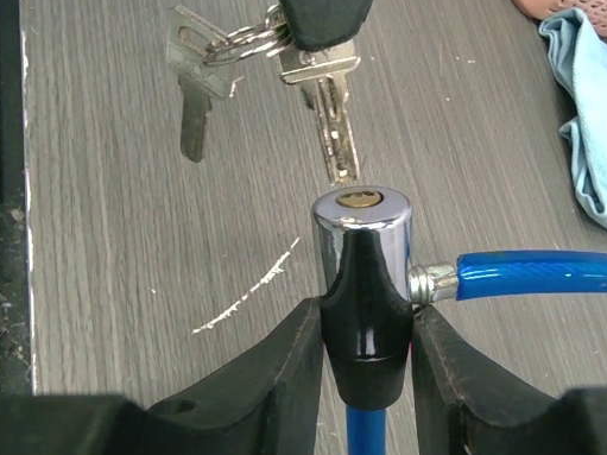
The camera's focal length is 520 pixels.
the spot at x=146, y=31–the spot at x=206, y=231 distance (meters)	0.119
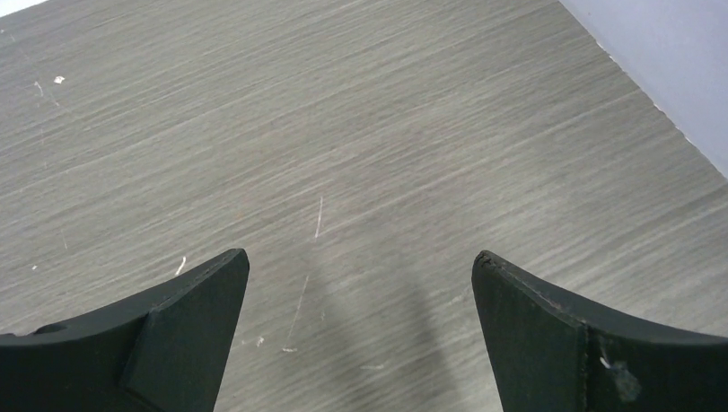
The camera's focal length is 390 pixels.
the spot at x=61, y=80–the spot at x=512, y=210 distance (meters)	0.366
